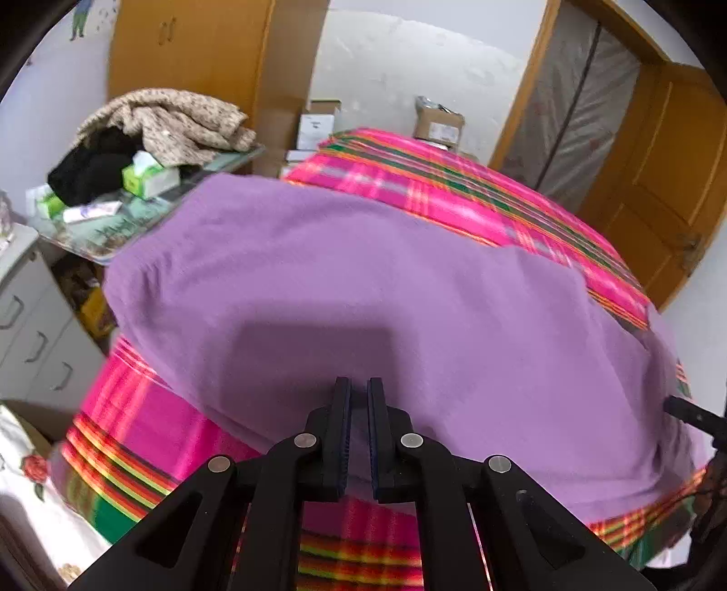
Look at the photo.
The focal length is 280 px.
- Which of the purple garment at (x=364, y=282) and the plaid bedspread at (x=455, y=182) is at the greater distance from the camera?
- the plaid bedspread
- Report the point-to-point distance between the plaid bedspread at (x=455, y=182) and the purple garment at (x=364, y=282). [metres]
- 0.33 metres
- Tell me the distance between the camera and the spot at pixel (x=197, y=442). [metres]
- 0.10 metres
